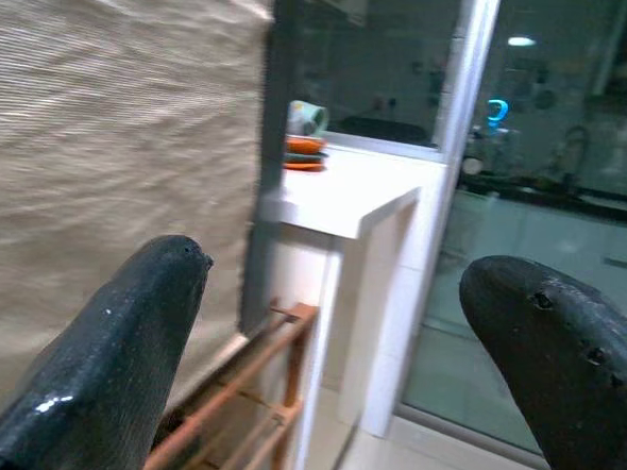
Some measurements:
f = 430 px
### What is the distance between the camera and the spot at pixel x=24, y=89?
The depth is 198 mm.

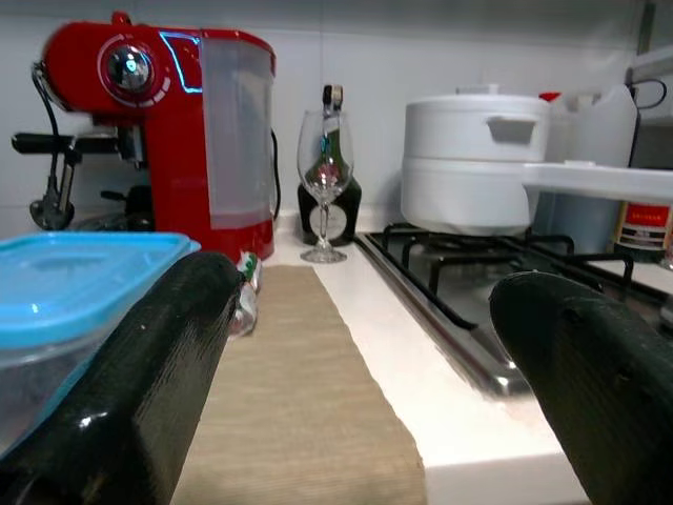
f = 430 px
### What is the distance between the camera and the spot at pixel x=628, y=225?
The depth is 597 mm.

